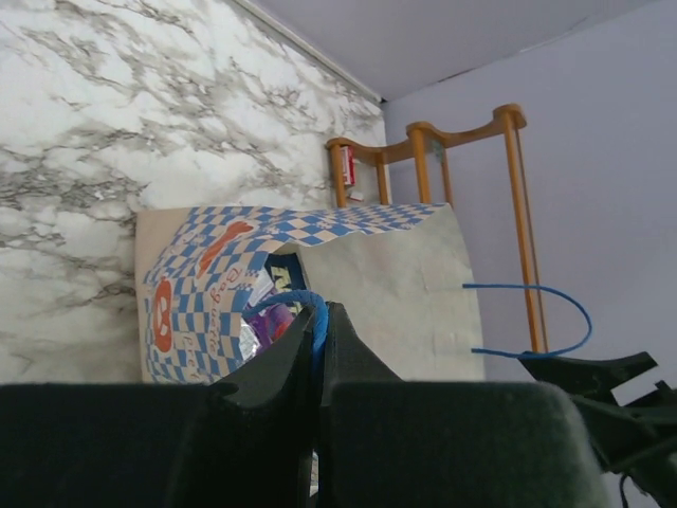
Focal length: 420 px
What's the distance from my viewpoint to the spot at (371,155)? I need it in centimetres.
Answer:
Approximately 80.1 centimeters.
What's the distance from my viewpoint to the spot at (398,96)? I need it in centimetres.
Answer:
Approximately 98.0 centimeters.
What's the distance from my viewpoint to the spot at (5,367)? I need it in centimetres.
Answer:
Approximately 32.1 centimeters.
